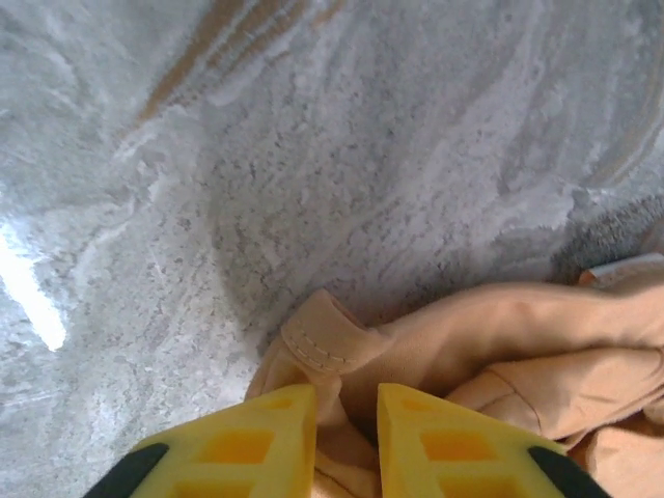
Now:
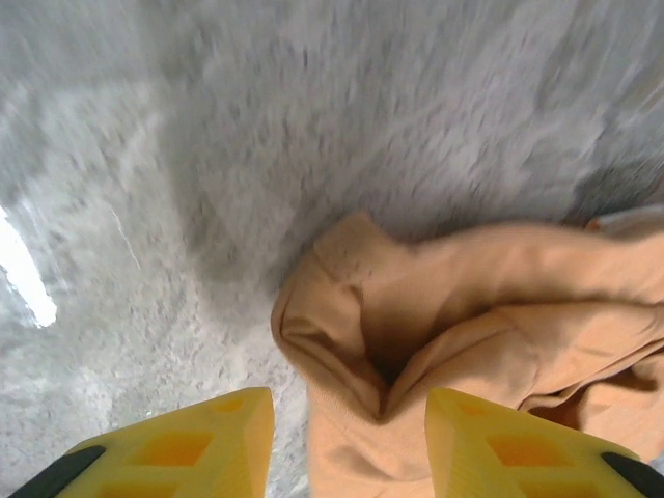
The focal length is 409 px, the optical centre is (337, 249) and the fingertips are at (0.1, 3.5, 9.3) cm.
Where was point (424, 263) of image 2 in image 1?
[403, 335]
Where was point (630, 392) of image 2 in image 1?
[641, 437]
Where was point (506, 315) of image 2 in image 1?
[500, 375]
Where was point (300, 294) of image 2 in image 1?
[274, 381]
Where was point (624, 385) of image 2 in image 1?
[634, 430]
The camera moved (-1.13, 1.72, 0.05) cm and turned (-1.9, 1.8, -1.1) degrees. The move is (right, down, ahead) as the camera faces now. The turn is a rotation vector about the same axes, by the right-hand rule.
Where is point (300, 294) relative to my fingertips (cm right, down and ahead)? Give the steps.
In image 1: (274, 381)
Lens distortion: small
With the camera's turn undone = (274, 381) rotated by (1.9, -1.8, 1.1) degrees = (259, 366)
Shift in y = 366 - 294 = 72 px
Pixels from centre = 366 - 249 = 117 px
Depth = (focal length · move down - pixels from centre · move ahead) / shift = (409 · 1.72 - 117 · 0.05) / 72 = (703.48 - 5.85) / 72 = 697.63 / 72 = 9.7 cm
Right of the camera = (x - centre x) · depth / focal length = (300 - 337) · 9.7 / 409 = -0.9 cm
Down from the camera = (y - centre y) · depth / focal length = (294 - 249) · 9.7 / 409 = 1.1 cm
From the fingertips = (right, down, depth) - fingertips = (-0.9, 1.1, 9.7) - (0.1, 3.5, 9.3) = (-1.0, -2.4, 0.4) cm
Would closing now pinch that exact spot? no
